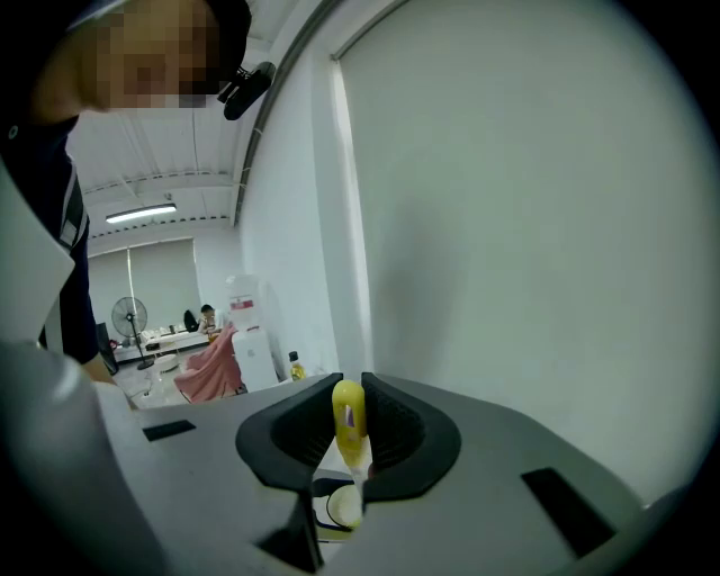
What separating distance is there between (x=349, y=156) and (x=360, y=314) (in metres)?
0.638

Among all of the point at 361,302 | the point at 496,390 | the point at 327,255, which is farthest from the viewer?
the point at 361,302

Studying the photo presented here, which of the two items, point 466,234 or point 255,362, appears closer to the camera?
point 466,234

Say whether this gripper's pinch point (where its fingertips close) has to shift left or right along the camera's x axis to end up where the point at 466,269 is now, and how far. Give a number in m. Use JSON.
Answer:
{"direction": "right", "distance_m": 0.268}

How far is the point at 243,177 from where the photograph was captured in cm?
172.0

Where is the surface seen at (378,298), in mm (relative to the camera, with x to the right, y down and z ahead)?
(74, 36, 604)

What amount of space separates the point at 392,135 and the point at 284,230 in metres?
0.654

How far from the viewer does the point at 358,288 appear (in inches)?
25.29

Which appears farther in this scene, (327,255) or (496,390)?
(327,255)

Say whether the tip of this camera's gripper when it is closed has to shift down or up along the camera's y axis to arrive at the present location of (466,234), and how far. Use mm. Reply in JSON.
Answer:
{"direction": "up", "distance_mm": 181}

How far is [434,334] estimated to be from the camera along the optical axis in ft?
1.490

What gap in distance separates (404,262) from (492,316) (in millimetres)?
279

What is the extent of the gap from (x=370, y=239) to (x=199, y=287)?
3832 mm

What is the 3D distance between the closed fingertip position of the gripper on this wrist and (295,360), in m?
0.569

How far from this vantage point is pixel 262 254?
1.277 m

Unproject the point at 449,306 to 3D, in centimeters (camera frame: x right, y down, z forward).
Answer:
(24.0, 4.7, 41.3)

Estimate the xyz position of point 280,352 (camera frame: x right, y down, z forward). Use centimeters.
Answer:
(-66.8, 55.5, 134.8)

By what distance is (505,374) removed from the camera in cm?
31.1

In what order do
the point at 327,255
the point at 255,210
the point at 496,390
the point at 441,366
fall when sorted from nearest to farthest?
1. the point at 496,390
2. the point at 441,366
3. the point at 327,255
4. the point at 255,210

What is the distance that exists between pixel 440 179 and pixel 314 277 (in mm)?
514

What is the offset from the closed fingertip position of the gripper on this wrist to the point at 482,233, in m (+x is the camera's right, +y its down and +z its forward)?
(0.288, -0.178, 0.219)

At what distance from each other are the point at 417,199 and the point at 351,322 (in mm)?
465

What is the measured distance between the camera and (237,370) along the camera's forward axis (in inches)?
49.95

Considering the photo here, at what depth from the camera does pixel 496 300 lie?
0.322 meters

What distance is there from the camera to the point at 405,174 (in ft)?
1.437

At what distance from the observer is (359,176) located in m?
0.574

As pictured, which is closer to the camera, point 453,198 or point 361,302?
point 453,198
